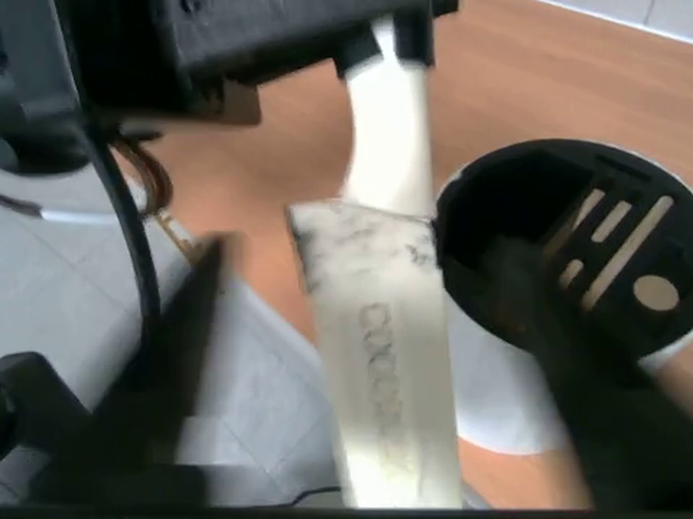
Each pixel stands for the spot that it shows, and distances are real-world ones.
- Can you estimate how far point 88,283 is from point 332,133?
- 109.4 centimeters
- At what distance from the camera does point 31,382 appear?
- 47.3 centimeters
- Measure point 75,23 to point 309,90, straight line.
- 60.0 centimeters
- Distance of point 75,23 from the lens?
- 12.3 centimeters
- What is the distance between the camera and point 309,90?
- 69.3 centimeters
